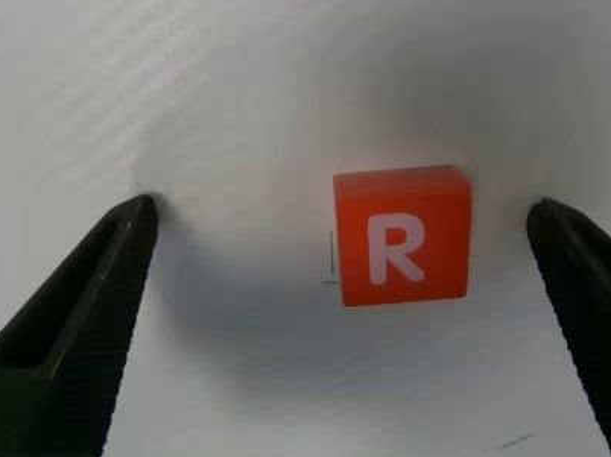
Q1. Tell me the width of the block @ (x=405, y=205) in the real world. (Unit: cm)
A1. 2.9

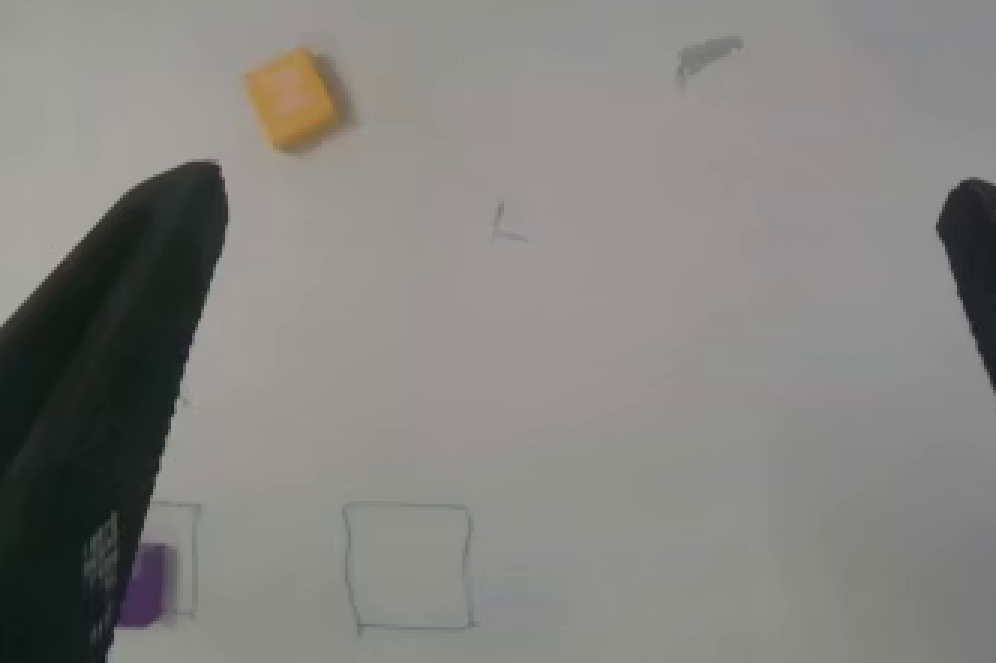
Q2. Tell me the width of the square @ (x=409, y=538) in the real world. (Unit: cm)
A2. 4.8

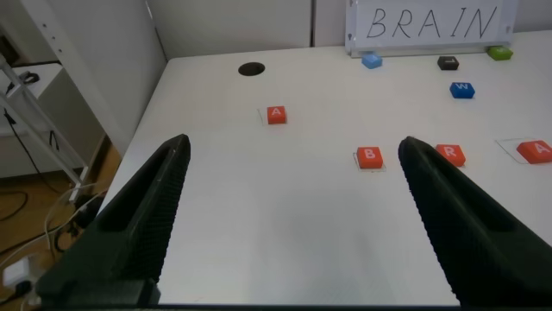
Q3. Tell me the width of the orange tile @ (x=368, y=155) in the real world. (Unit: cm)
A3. 3.4

